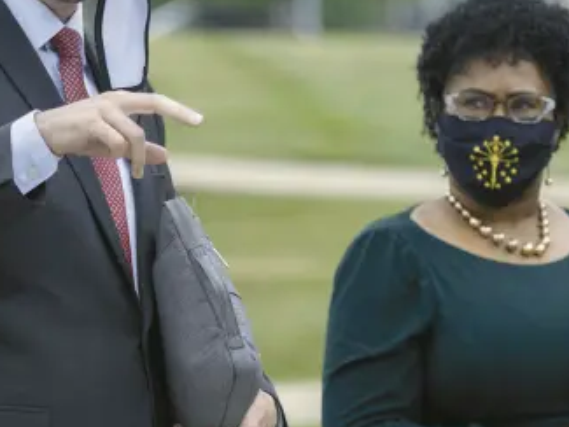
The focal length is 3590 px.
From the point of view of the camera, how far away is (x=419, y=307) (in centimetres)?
632

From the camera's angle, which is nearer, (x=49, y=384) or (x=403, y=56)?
(x=49, y=384)

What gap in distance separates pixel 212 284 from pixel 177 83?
2569 cm

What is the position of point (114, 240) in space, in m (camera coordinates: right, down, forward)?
(-0.25, 0.04, 5.26)

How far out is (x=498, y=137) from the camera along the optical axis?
21.5 ft

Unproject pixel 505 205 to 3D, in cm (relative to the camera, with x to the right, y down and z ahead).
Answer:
(41, -1, 663)

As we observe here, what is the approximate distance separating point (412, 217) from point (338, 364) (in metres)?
0.32

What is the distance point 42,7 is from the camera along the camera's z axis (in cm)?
545

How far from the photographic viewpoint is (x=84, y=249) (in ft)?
17.1

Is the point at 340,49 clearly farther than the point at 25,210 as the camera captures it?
Yes

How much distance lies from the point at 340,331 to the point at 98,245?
1302 millimetres

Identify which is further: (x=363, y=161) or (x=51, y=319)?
(x=363, y=161)

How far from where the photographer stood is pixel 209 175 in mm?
27130

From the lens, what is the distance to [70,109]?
184 inches

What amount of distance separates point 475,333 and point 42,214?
1.29 meters

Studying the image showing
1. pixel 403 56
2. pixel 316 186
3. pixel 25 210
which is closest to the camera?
pixel 25 210

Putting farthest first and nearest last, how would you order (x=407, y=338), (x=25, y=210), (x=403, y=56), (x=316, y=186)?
(x=403, y=56)
(x=316, y=186)
(x=407, y=338)
(x=25, y=210)

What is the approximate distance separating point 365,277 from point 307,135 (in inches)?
893

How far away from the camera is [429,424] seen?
6.46m

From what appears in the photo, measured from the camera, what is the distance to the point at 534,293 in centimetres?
635

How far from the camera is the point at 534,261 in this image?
6.48 meters

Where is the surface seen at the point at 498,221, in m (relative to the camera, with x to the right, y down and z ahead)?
(0.39, 0.01, 6.63)

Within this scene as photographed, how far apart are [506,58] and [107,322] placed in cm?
169
